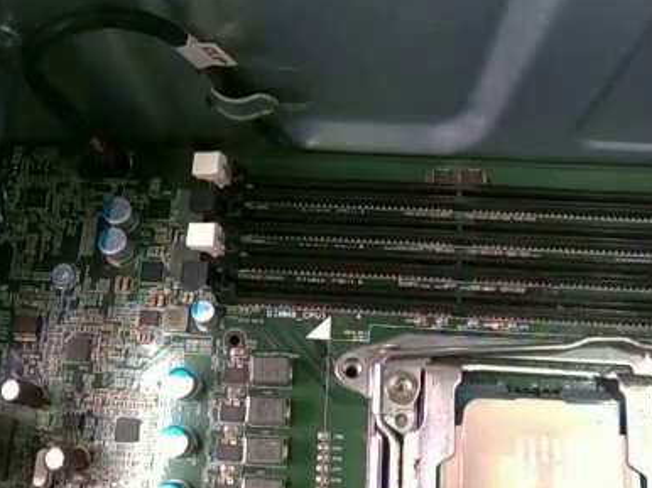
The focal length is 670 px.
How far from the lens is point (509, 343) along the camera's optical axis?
177mm

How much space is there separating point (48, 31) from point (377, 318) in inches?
4.15

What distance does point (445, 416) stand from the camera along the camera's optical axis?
0.545 feet

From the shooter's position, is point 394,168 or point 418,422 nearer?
point 418,422

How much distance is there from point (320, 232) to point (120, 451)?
8.0 centimetres

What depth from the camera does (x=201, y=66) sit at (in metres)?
0.163

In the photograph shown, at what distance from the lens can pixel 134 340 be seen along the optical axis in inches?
7.05

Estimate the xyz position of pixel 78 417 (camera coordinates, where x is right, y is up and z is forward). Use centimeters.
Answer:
(-6.6, -4.6, 17.1)

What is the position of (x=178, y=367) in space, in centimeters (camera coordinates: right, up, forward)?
(-4.0, -3.3, 17.7)

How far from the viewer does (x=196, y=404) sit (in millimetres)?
174

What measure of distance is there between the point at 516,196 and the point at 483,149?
1.7 cm

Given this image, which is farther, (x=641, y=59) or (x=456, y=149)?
(x=456, y=149)

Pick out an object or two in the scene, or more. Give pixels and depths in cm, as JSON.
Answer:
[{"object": "cpu cover", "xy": [411, 466], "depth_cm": 16.3}]

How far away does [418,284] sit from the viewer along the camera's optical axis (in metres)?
0.183

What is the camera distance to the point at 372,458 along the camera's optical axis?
0.544 feet

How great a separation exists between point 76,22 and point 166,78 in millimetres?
30

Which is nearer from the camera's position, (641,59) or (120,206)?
(641,59)

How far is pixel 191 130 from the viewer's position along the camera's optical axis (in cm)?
19.2
